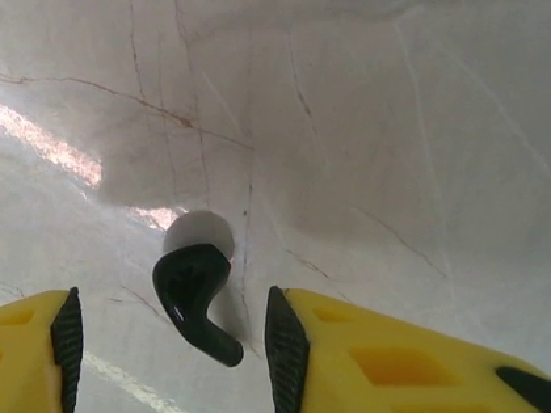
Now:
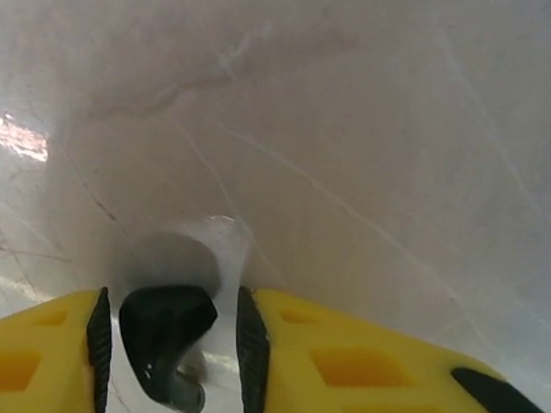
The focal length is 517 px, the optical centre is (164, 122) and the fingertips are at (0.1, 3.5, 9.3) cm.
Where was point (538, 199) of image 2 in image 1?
out of view
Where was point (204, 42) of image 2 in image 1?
out of view
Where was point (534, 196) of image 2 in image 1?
out of view
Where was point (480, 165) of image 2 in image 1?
out of view
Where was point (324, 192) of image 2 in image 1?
[506, 117]
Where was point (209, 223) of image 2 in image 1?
[394, 129]
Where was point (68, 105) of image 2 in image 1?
out of view
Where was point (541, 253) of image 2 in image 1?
out of view
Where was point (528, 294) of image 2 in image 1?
out of view
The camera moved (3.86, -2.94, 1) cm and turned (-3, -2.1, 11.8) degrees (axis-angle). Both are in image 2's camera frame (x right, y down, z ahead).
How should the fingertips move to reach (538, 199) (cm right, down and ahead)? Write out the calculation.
Same point in image 1: out of view, so can't triangulate
Depth ≈ 7.6 cm
Right of the camera = (x - centre x) × depth / focal length = (538 - 164) × 7.6 / 517 = 5.5 cm
Down from the camera = (y - centre y) × depth / focal length = (199 - 122) × 7.6 / 517 = 1.1 cm
From the fingertips = (right, down, depth) - fingertips = (5.5, 1.1, 7.6) - (0.1, 3.5, 9.3) = (5.4, -2.4, -1.7) cm
Between the fingers? no
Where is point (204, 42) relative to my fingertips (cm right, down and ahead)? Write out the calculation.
Same point in image 1: out of view, so can't triangulate
Depth ≈ 7.3 cm
Right of the camera = (x - centre x) × depth / focal length = (204 - 164) × 7.3 / 517 = 0.6 cm
Down from the camera = (y - centre y) × depth / focal length = (42 - 122) × 7.3 / 517 = -1.1 cm
From the fingertips = (right, down, depth) - fingertips = (0.6, -1.1, 7.3) - (0.1, 3.5, 9.3) = (0.5, -4.6, -2.0) cm
Between the fingers? no
